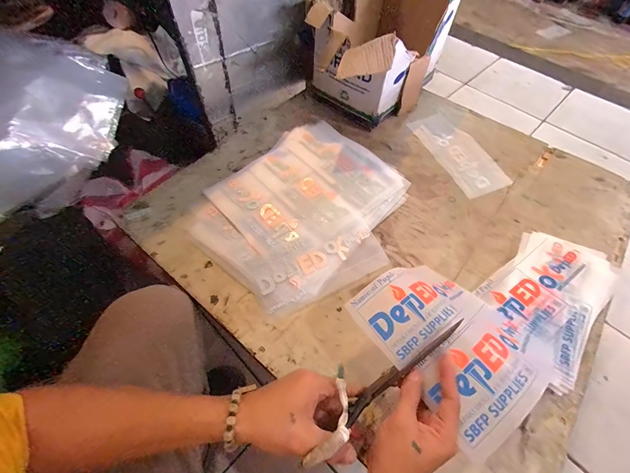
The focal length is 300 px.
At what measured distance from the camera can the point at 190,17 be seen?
52.5 centimetres

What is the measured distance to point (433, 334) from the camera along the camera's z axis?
1.203 feet

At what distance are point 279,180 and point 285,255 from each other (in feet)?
0.548

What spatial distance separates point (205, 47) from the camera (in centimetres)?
57.5

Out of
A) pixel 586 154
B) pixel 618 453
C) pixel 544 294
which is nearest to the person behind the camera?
pixel 544 294

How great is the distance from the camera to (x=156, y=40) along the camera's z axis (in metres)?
0.991

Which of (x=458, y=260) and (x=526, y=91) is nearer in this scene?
(x=458, y=260)

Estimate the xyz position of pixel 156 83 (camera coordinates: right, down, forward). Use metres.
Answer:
(-0.523, -0.503, 0.981)

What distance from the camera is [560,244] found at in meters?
0.526

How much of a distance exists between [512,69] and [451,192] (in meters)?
1.413

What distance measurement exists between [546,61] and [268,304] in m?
2.065

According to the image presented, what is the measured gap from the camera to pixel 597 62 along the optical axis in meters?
1.674

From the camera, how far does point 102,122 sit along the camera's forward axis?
0.668 m

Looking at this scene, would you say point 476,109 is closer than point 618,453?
No

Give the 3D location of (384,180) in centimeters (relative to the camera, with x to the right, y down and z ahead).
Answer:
(14.2, -11.2, 60.2)

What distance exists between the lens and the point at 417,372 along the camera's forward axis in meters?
0.354

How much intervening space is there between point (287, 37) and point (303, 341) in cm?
66.7

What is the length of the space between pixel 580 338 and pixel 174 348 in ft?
1.955

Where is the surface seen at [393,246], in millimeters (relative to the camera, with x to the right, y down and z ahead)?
(146, 19, 551)

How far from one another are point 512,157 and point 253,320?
65.8 cm

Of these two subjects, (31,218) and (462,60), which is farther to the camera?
(462,60)

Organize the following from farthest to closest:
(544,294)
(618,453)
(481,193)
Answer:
1. (618,453)
2. (481,193)
3. (544,294)

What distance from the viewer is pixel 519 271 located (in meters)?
0.504
